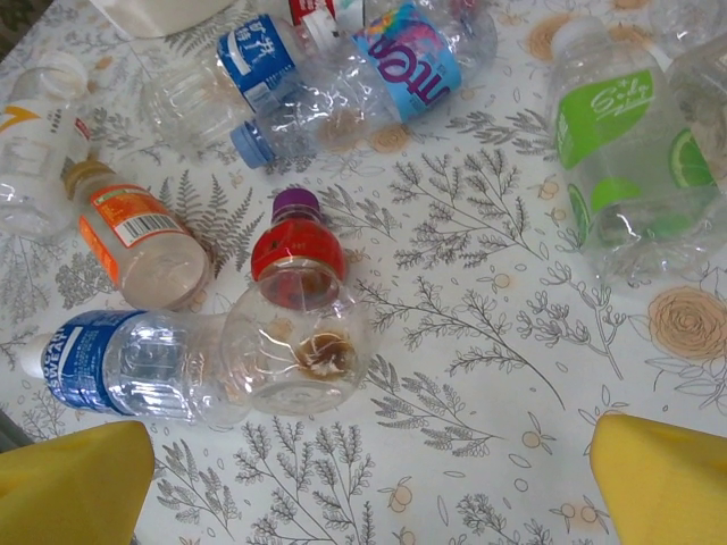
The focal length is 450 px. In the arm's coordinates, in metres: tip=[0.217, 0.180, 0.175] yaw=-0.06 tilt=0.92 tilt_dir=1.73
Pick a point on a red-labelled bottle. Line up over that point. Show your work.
Red-labelled bottle: pixel (298, 329)
Spot straight below the gripper: (457, 466)
Offset right in the picture ~ -0.064 m
Offset up in the picture ~ 0.062 m
Picture right, in the arm's axes = (cos(yaw), sin(yaw)) = (cos(-0.06), sin(-0.06)) = (0.998, -0.060)
Picture up, in the arm's axes = (-sin(yaw), cos(yaw)) = (0.060, 0.998)
Move = offset right * picture right + offset up * picture up = -0.064 * (0.998, -0.060) + 0.062 * (0.060, 0.998) = (-0.060, 0.066) m
New position = tip + move = (0.217, 0.180) + (-0.060, 0.066) = (0.157, 0.246) m
Length of the move = sqrt((-0.060)**2 + 0.066**2) = 0.089 m
Lined up before the move (within 0.02 m)? 0.089 >= 0.02, so no
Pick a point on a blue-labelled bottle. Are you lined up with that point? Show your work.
Blue-labelled bottle: pixel (125, 363)
Spot straight below the gripper: (457, 466)
Offset right in the picture ~ -0.169 m
Offset up in the picture ~ 0.054 m
Picture right, in the arm's axes = (cos(yaw), sin(yaw)) = (cos(-0.06), sin(-0.06)) = (0.998, -0.060)
Picture up, in the arm's axes = (-sin(yaw), cos(yaw)) = (0.060, 0.998)
Move = offset right * picture right + offset up * picture up = -0.169 * (0.998, -0.060) + 0.054 * (0.060, 0.998) = (-0.165, 0.064) m
New position = tip + move = (0.217, 0.180) + (-0.165, 0.064) = (0.052, 0.244) m
Length of the move = sqrt((-0.165)**2 + 0.064**2) = 0.177 m
Lined up (within 0.02 m)? 0.177 >= 0.02, so no
